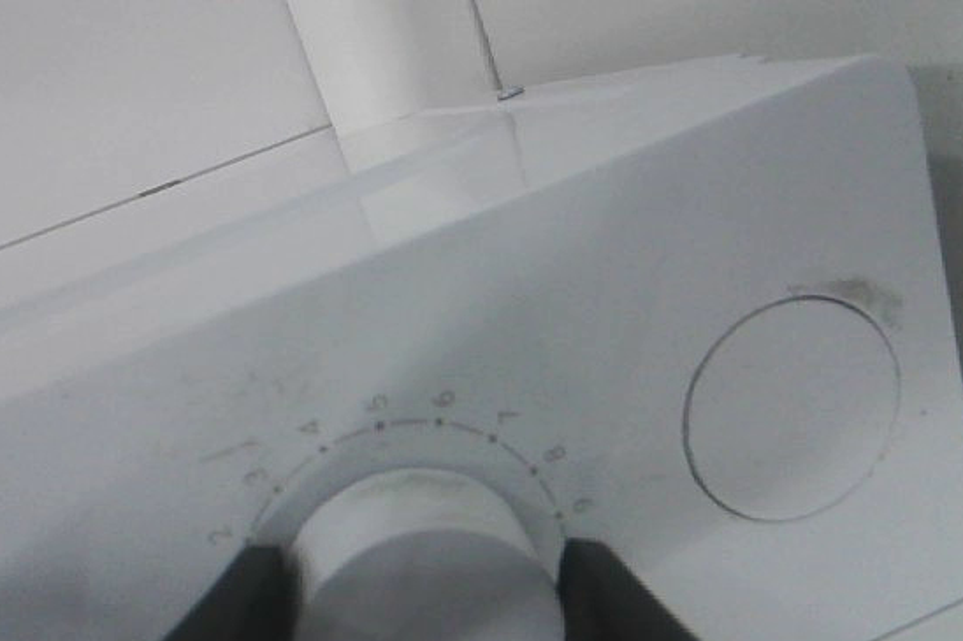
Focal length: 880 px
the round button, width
0.035 metres.

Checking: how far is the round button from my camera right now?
0.133 metres.

